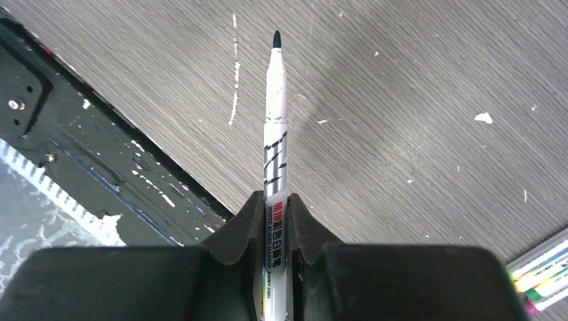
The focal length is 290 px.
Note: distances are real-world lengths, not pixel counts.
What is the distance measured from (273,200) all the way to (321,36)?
12.7 cm

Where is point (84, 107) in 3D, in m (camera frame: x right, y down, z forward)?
(-0.174, -0.051, 0.255)

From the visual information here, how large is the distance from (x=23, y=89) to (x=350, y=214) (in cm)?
30.2

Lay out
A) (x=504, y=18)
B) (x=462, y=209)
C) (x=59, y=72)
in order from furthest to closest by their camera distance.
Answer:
(x=59, y=72) > (x=462, y=209) > (x=504, y=18)

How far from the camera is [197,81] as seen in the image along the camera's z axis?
22.5cm

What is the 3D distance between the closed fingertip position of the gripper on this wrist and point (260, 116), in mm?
93

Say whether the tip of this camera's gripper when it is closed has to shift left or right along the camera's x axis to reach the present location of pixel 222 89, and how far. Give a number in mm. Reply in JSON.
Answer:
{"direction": "left", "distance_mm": 41}

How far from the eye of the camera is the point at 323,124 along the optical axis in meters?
0.215

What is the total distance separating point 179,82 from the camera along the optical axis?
0.749ft

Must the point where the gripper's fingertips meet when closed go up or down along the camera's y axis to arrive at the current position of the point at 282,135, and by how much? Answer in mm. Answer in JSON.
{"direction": "up", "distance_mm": 30}

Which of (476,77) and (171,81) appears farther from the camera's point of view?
(171,81)

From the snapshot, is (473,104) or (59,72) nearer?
(473,104)

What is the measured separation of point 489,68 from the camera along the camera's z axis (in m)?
0.180

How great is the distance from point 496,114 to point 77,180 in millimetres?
357

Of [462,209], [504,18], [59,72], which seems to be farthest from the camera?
[59,72]

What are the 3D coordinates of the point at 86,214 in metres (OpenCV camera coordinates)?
(-0.199, 0.051, 0.294)

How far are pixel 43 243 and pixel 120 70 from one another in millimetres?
233

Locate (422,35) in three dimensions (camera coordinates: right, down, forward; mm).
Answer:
(90, -82, 182)

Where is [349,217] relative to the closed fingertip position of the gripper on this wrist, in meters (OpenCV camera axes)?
(0.059, 0.026, 0.086)

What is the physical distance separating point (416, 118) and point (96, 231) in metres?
0.320

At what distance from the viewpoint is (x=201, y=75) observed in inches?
8.75

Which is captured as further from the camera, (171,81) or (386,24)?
(171,81)

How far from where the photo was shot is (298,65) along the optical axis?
0.671 ft

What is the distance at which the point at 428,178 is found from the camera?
211mm

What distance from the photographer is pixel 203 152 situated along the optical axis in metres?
0.245

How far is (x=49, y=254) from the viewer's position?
34mm

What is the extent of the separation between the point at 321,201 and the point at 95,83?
21.6 centimetres
